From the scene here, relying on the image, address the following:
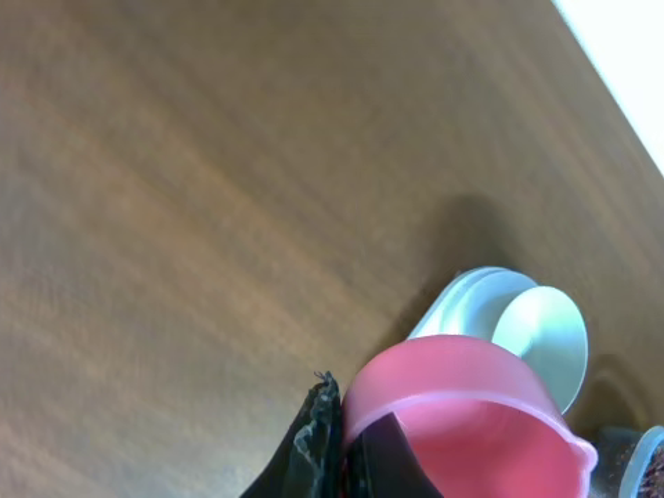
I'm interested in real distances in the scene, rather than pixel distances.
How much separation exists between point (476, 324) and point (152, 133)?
30.1cm

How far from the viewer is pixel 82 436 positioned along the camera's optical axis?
31.2 cm

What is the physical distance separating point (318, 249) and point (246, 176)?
0.276 ft

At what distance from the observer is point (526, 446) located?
92 mm

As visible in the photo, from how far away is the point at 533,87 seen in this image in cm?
49.2

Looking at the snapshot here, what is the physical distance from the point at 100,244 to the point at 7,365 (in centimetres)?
9.4

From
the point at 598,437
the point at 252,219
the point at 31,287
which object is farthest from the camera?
the point at 598,437

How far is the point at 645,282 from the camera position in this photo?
577mm

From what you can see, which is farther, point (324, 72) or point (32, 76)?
point (324, 72)

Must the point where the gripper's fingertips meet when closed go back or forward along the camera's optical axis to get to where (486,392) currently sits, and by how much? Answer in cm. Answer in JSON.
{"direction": "back", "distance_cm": 2.0}

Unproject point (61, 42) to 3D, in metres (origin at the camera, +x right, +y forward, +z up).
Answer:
(-0.181, 0.309, 0.139)

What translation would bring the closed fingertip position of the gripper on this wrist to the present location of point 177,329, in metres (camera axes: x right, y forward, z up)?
(-0.117, 0.242, -0.026)

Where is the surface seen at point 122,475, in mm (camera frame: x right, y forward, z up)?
(-147, 321, -159)

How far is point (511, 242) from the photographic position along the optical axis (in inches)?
18.71

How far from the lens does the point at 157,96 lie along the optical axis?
333 mm

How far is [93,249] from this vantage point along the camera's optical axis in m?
0.315

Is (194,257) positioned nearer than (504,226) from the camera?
Yes

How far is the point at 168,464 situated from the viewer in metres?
0.333

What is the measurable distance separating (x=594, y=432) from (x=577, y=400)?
0.054m

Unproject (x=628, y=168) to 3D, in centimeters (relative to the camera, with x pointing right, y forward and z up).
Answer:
(38.9, 56.5, 10.6)

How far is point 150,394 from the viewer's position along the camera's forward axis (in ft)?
1.079

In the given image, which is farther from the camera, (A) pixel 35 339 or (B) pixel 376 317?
(B) pixel 376 317

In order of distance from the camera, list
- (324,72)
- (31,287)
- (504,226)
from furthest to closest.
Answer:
(504,226) > (324,72) > (31,287)

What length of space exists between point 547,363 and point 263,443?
270 millimetres

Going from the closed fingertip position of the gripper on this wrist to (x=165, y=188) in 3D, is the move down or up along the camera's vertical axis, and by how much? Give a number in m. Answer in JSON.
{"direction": "up", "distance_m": 0.078}

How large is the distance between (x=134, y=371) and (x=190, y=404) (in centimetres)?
4.7

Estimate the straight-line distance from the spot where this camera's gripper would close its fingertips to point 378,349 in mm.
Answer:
318
